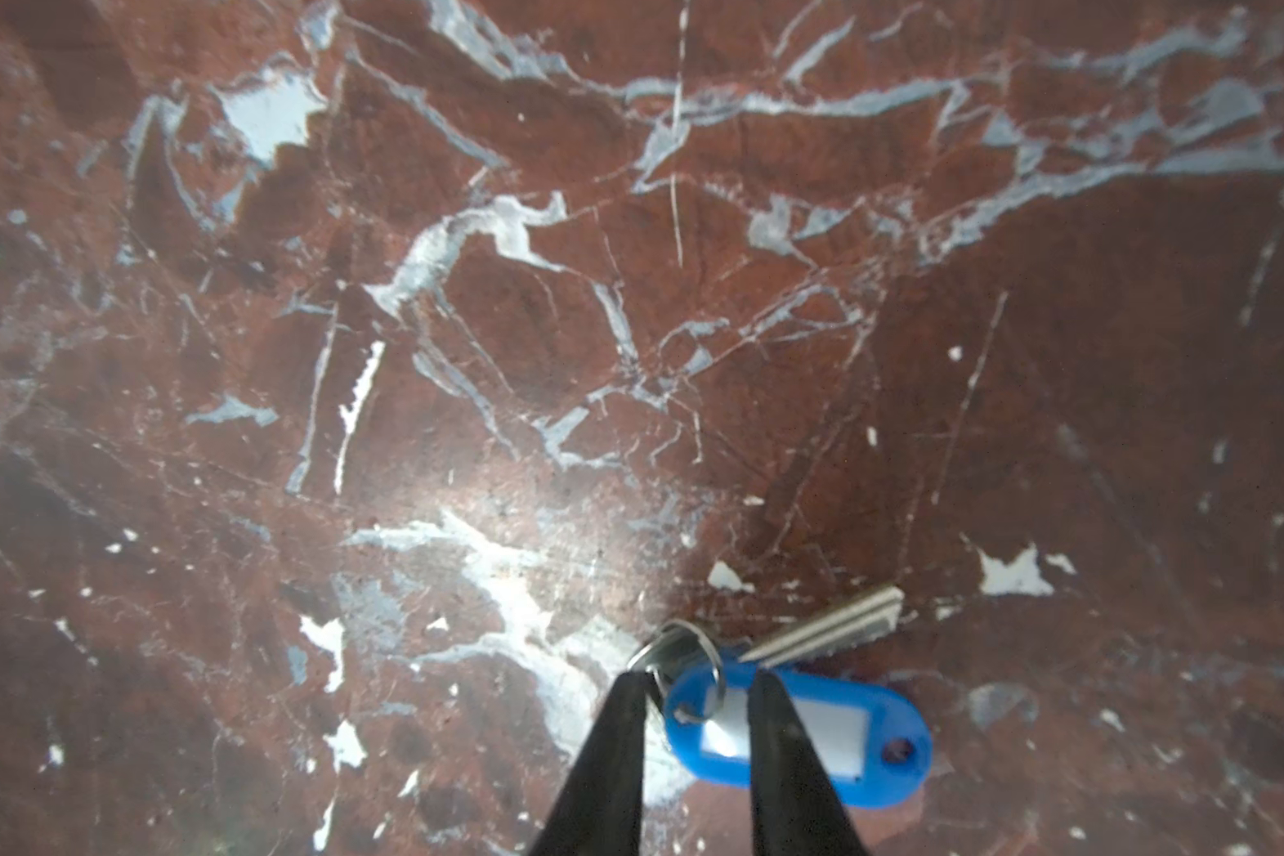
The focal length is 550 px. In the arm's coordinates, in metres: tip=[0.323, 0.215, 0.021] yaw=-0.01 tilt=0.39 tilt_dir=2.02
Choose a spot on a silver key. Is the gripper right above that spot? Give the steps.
Silver key: at (838, 625)
Where the gripper would land: (690, 673)
Offset right in the image ~ 0.026 m
Offset up in the image ~ 0.007 m
Image right, in the arm's axes = (cos(yaw), sin(yaw)) = (cos(-0.01), sin(-0.01)) = (1.000, -0.010)
Image up, in the arm's axes = (-sin(yaw), cos(yaw)) = (0.010, 1.000)
Move = offset right * image right + offset up * image up = 0.026 * (1.000, -0.010) + 0.007 * (0.010, 1.000) = (0.026, 0.007) m
New position = tip + move = (0.323, 0.215) + (0.026, 0.007) = (0.349, 0.222) m
Distance to move = sqrt(0.026**2 + 0.007**2) = 0.027 m
Lined up (within 0.02 m)? 0.027 >= 0.02, so no
